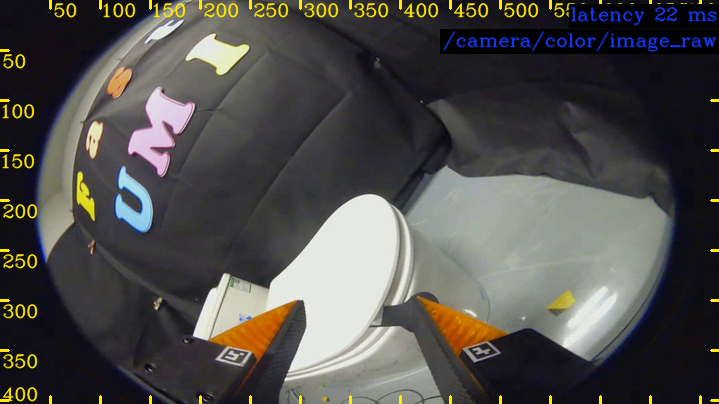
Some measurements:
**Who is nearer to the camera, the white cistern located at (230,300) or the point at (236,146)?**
The white cistern located at (230,300).

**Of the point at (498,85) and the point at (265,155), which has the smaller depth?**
The point at (498,85).

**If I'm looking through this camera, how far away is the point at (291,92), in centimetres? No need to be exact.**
72 cm.

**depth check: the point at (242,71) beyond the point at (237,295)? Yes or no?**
Yes.

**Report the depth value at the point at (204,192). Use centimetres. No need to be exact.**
76 cm.

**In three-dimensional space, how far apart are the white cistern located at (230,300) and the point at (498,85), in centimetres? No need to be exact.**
114 cm.

